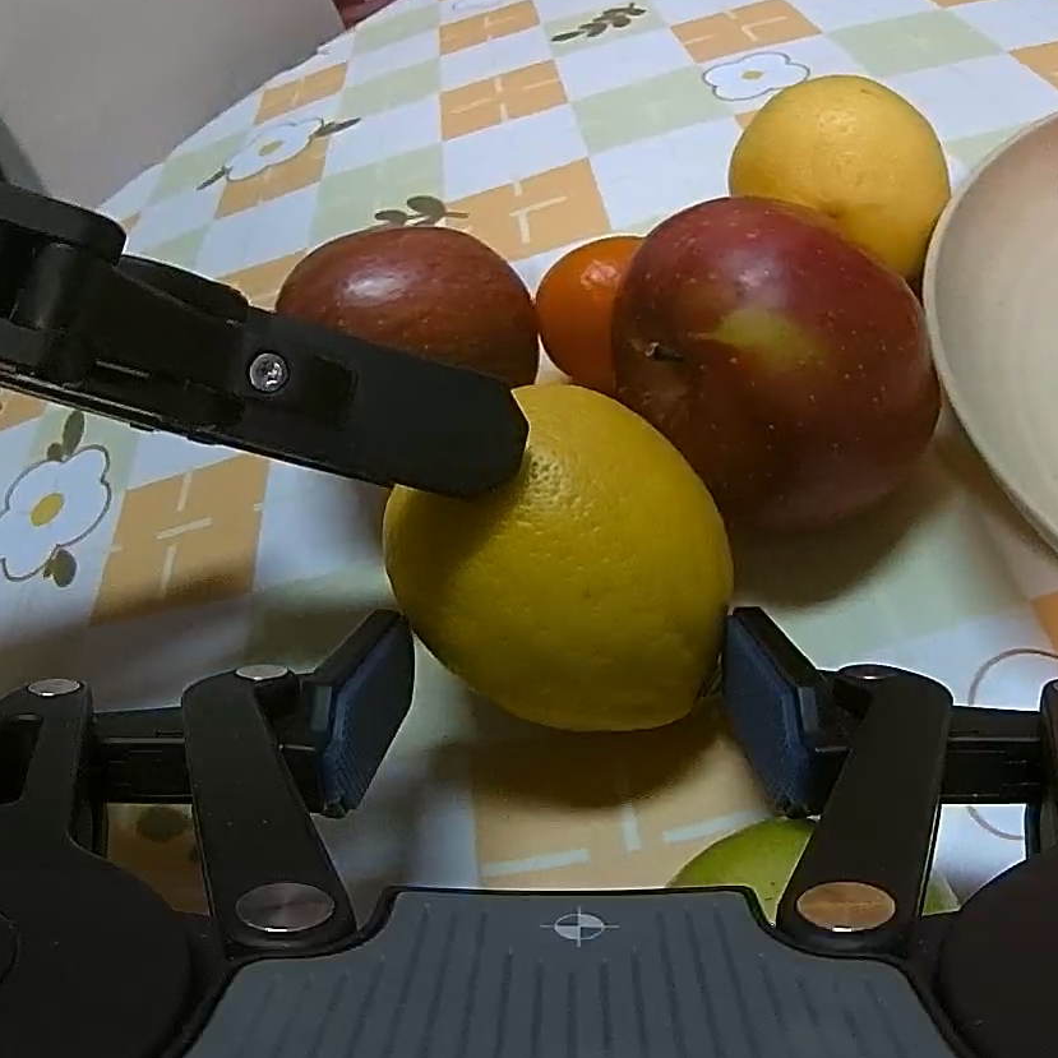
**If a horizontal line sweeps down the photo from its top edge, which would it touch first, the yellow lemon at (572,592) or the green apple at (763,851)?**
The yellow lemon.

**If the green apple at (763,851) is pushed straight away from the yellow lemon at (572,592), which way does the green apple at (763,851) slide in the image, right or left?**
Right.

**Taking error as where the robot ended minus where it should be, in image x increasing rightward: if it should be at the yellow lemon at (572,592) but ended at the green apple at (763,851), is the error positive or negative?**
Positive.

